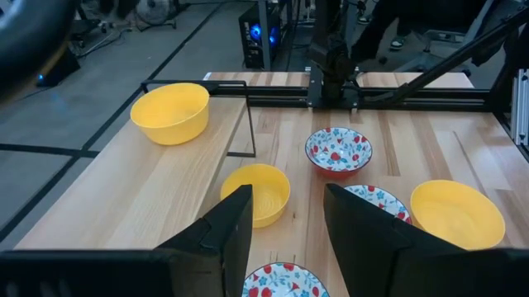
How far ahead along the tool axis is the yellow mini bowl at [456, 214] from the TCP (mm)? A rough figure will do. Approximately 274 millimetres.
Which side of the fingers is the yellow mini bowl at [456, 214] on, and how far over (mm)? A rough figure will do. 298 millimetres to the right.
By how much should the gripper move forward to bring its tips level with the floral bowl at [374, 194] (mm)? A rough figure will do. Approximately 281 millimetres.
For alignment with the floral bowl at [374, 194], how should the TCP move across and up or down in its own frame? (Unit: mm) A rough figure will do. 161 millimetres to the right and 155 millimetres down.
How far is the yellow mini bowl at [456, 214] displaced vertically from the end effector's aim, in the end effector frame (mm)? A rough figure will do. 188 millimetres down.
